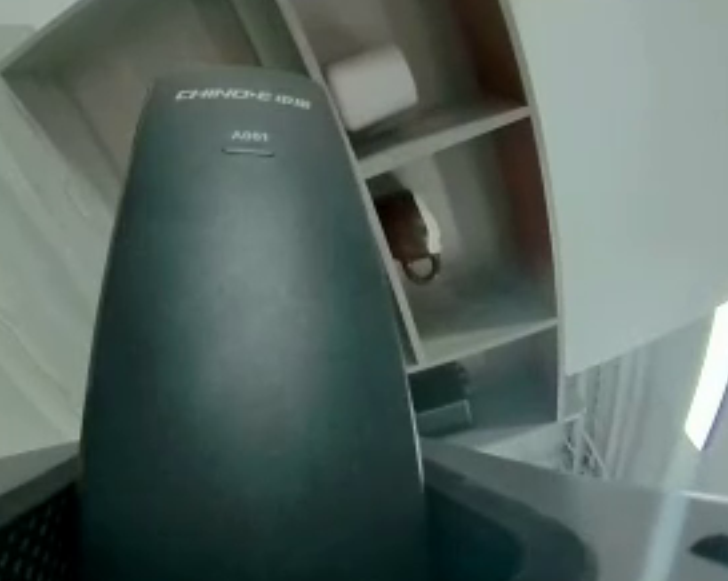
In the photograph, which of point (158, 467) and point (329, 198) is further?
point (329, 198)

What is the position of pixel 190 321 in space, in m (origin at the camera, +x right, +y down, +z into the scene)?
(-0.038, 0.008, 0.083)

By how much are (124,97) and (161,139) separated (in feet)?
1.67

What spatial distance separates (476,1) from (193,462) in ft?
1.70

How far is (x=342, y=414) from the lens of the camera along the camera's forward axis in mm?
90

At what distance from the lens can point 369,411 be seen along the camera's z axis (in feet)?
0.30

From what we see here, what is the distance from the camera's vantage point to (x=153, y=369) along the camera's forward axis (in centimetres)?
7.8

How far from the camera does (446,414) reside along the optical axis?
74.5 centimetres

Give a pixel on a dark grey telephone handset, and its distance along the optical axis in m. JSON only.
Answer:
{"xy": [249, 406], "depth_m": 0.082}

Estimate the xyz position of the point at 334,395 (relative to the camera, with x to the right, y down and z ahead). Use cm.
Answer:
(-0.6, 2.4, 9.0)

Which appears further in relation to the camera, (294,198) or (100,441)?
(294,198)

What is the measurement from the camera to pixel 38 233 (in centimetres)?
33.1

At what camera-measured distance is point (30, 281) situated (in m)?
0.31

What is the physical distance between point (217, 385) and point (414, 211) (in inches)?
18.67

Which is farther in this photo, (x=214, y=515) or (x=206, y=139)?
(x=206, y=139)

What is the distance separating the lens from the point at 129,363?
7.7 cm

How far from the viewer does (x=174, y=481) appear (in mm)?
73

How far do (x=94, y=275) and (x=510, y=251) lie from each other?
2.022 feet
